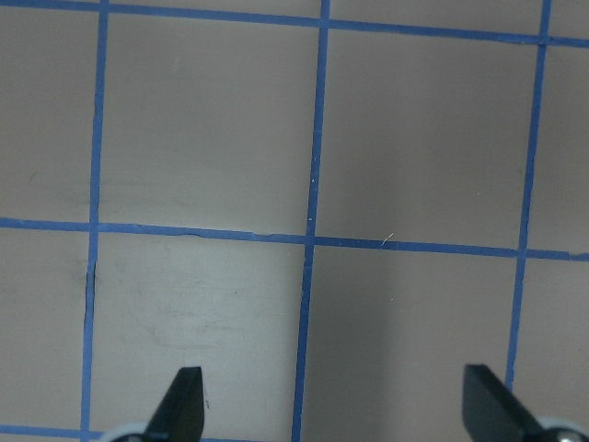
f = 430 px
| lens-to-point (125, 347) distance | 48 cm. |
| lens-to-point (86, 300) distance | 48 cm. |
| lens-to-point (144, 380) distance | 48 cm. |
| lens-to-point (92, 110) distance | 47 cm. |
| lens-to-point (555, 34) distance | 47 cm. |
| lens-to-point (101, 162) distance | 47 cm. |
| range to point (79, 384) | 48 cm. |
